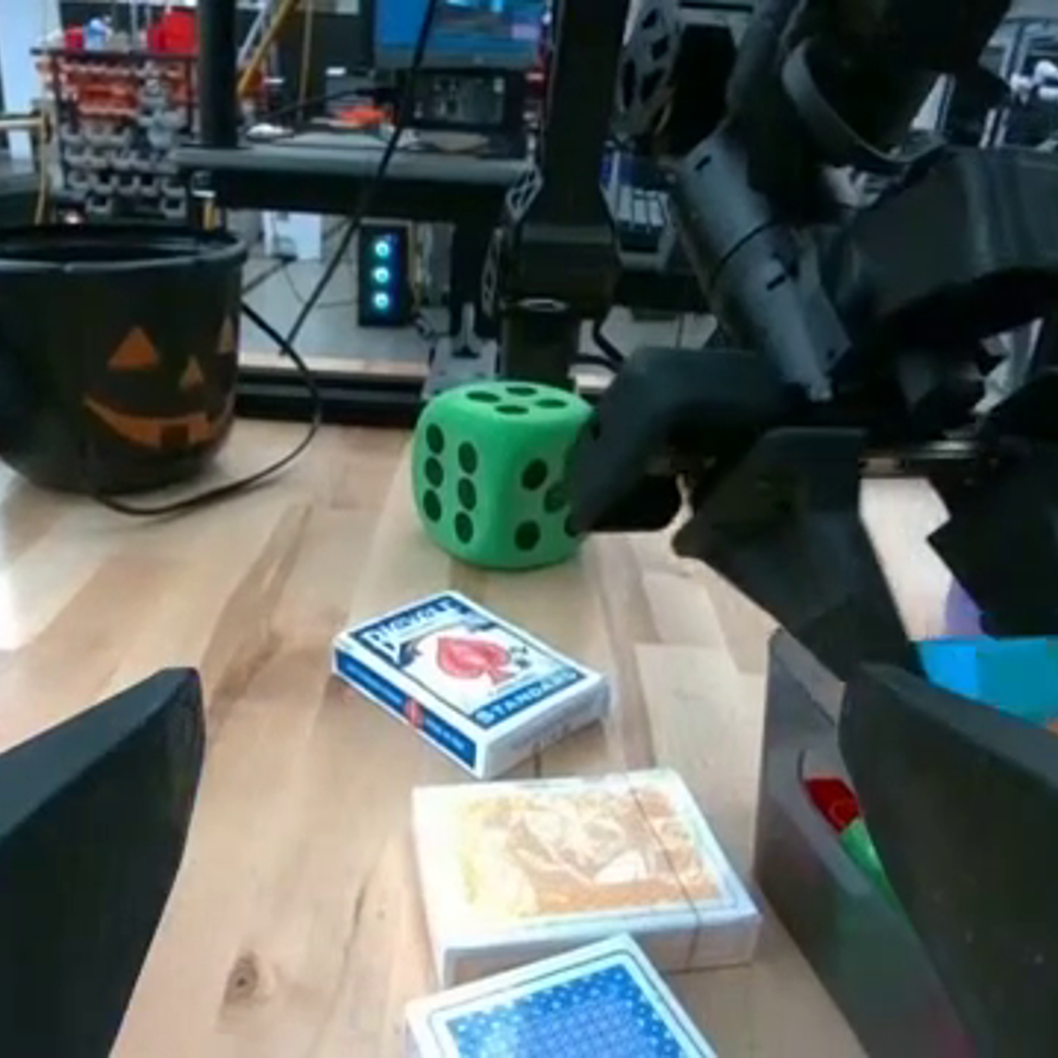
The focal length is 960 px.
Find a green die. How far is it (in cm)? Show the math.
Position in the image: (498, 427)
Edge pixels: (489, 564), (505, 383)
Size in pixels = √((505 − 489)² + (564 − 383)²) = 182 px
Real size ≈ 9.6 cm
Depth = focal length × real size / size in pixels = 960 × 9.6 / 182 = 50.6 cm
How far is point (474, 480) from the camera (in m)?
0.485
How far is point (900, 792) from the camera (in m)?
0.093
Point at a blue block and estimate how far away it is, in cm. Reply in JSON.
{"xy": [1006, 674], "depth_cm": 24.1}
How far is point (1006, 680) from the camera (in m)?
0.241
